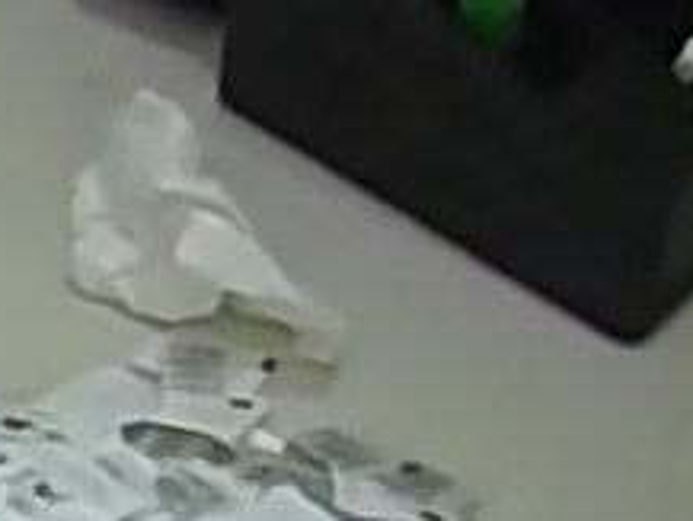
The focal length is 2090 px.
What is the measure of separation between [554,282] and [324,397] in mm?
78

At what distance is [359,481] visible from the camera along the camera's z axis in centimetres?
51.3

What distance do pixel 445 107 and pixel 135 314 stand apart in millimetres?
106

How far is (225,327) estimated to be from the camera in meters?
0.558

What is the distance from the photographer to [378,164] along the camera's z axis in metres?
0.606

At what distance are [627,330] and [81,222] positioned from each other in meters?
0.152

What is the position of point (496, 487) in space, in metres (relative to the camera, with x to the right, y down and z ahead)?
(0.038, 0.058, 0.534)

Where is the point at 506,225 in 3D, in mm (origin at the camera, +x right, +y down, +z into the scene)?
(44, -10, 588)

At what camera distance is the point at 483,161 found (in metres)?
0.588

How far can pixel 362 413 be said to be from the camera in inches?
21.42

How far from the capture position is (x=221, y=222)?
53.7cm

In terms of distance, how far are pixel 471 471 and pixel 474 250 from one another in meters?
0.083

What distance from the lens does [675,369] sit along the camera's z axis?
572 millimetres

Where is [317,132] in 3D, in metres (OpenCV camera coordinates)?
(-0.009, -0.037, 0.613)

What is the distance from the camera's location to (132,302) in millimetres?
562

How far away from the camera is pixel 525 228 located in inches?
23.05

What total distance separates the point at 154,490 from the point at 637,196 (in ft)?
0.515

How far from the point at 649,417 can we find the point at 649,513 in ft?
0.109
